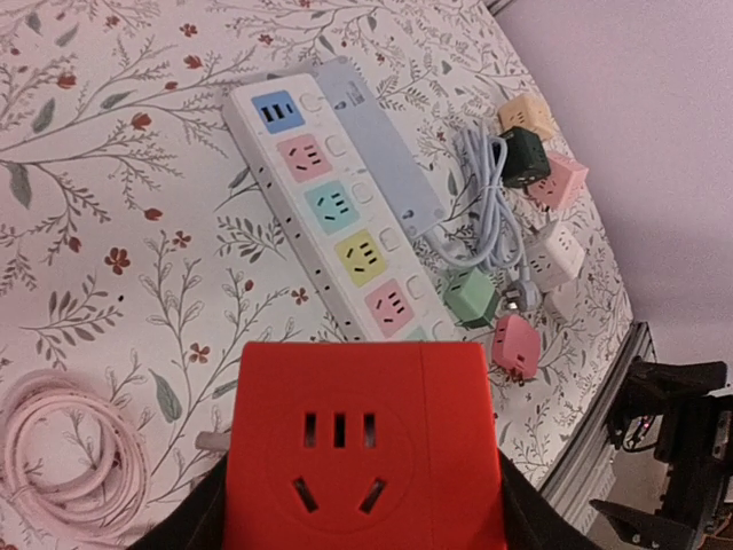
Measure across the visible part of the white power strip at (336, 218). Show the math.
Physical span: about 8.0 cm
Edges: (290, 244), (381, 194)
Span in pixels = sqrt((381 - 290)^2 + (244 - 194)^2) = 104 px
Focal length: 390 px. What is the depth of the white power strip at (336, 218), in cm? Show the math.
Depth = focal length * physical span / span in pixels = 390 * 8.0 / 104 = 30.0 cm
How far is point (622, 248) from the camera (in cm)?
66.7
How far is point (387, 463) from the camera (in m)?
0.074
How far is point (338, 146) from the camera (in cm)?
29.0
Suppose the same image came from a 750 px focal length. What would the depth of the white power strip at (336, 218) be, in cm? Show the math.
Depth = focal length * physical span / span in pixels = 750 * 8.0 / 104 = 57.7 cm
